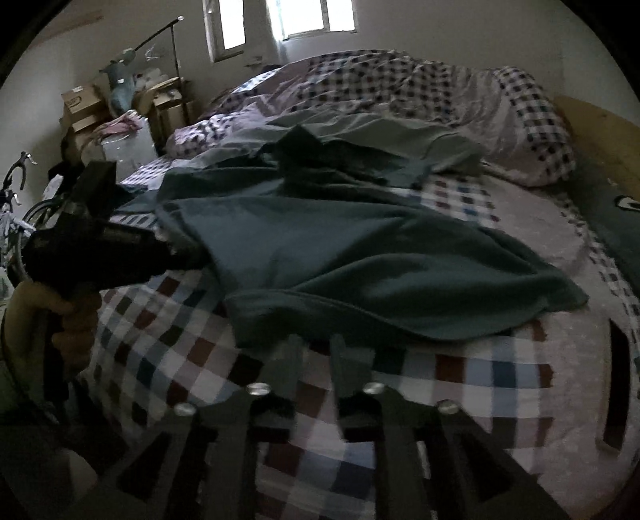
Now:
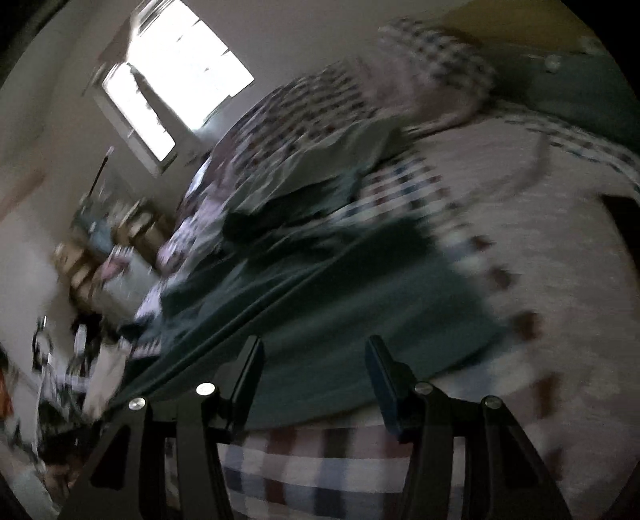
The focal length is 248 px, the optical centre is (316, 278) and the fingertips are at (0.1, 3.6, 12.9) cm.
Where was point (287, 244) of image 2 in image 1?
[350, 191]
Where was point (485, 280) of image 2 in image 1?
[524, 321]
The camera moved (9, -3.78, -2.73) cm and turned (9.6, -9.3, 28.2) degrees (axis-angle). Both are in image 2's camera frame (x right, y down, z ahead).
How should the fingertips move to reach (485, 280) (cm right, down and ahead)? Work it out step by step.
In image 1: (524, 321)
Lens distortion: too large to triangulate
Depth by eye ≈ 15.5 cm
Right of the camera ≈ 12.7 cm
Down from the camera ≈ 0.1 cm
Offset = (right, down, depth) - fingertips = (12.7, 0.1, 15.5) - (0.1, 3.6, 12.9) = (12.6, -3.5, 2.6) cm
Would the fingertips close on that exact spot? no
